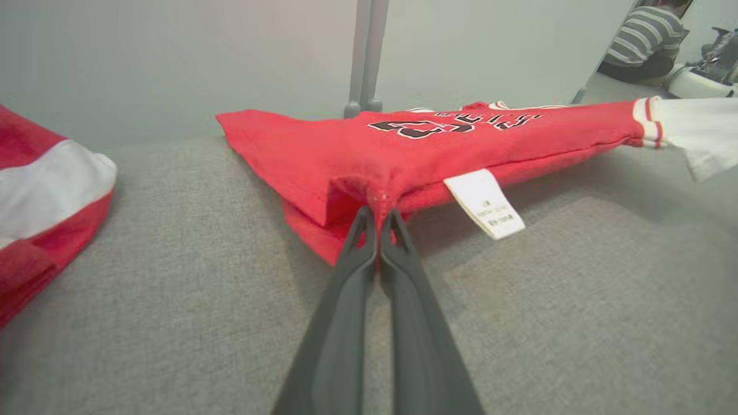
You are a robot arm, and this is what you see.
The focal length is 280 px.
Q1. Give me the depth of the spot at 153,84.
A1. Approximately 0.448 meters

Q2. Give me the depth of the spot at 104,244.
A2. Approximately 0.148 meters

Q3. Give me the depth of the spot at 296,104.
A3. Approximately 0.566 meters

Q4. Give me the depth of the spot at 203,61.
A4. Approximately 0.449 meters

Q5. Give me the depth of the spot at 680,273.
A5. Approximately 0.197 meters

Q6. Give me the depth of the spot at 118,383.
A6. Approximately 0.106 meters

